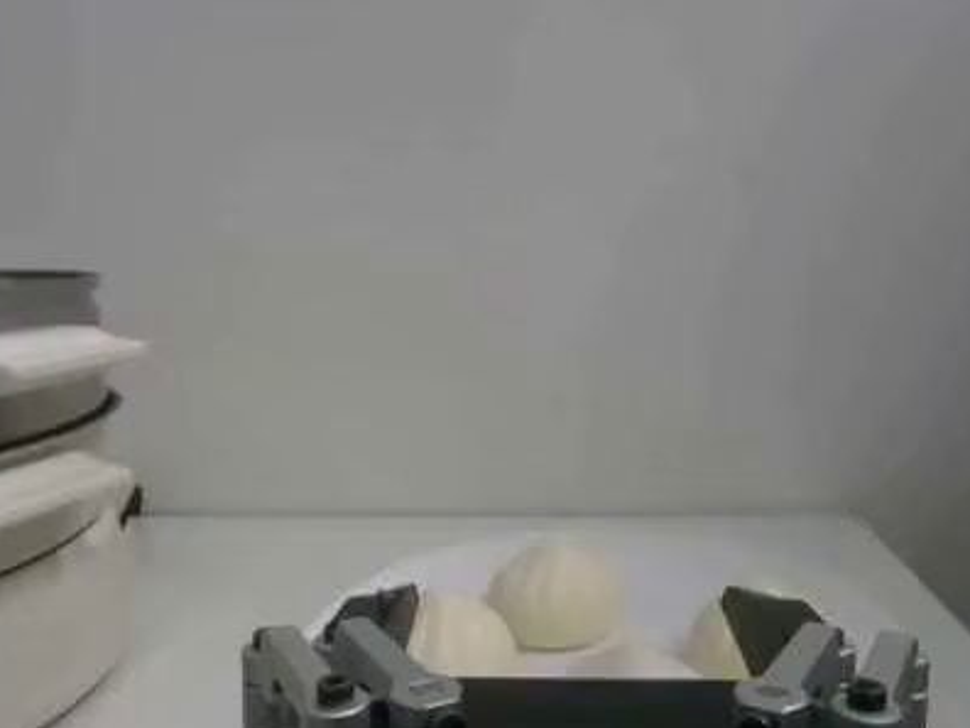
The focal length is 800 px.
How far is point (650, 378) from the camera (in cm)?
63.8
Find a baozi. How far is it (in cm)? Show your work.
Location: (557, 594)
Endpoints: (488, 595), (618, 595)
Apparent size = 618 − 488 = 130 px
Actual size ≈ 7.2 cm
Depth = focal length × actual size / apparent size = 800 × 7.2 / 130 = 44.3 cm
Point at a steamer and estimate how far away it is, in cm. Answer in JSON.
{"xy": [25, 356], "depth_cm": 31.2}
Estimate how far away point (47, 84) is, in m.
0.623
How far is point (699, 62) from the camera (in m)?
0.580
